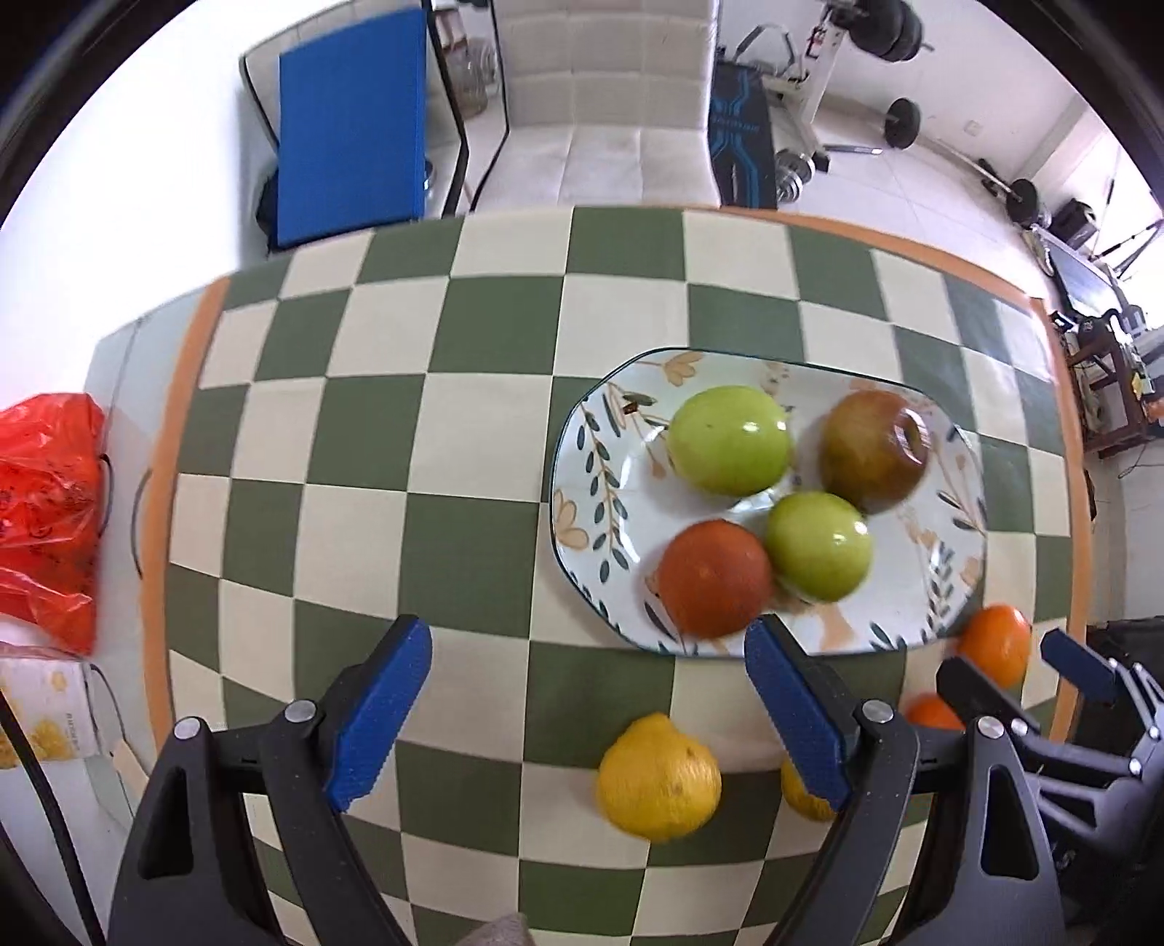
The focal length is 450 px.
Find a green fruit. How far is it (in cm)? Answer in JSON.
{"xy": [729, 442], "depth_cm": 18.9}
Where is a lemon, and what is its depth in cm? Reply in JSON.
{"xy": [656, 776], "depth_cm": 16.9}
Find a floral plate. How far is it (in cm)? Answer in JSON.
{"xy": [620, 497], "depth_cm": 23.4}
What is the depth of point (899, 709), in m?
0.21
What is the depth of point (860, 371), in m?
0.25
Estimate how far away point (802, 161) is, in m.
1.03
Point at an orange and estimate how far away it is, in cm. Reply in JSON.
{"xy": [713, 576], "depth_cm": 17.7}
